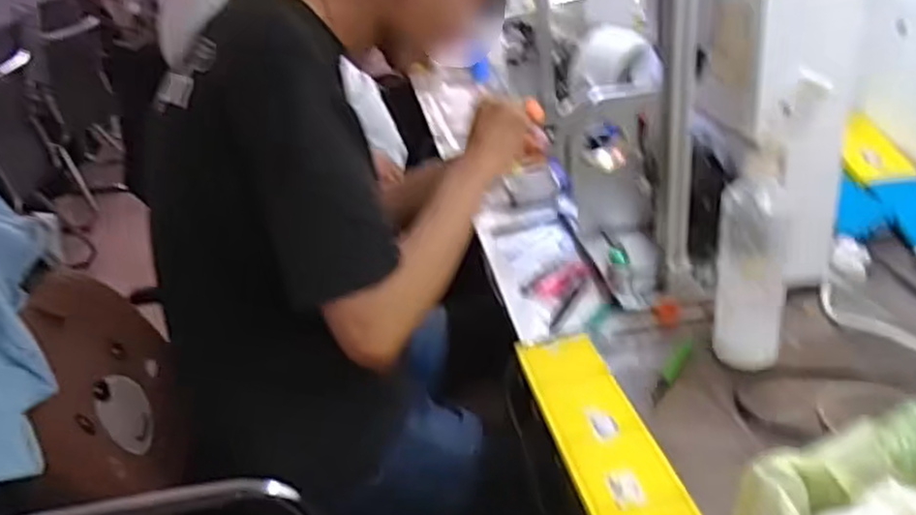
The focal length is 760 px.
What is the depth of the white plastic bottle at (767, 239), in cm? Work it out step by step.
Edge pixels: (807, 69), (745, 372)
Actual size ≈ 29.8 cm
Size in pixels = √((807 - 745)² + (372 - 69)²) = 309 px
Depth = focal length × actual size / size in pixels = 760 × 29.8 / 309 = 73.3 cm
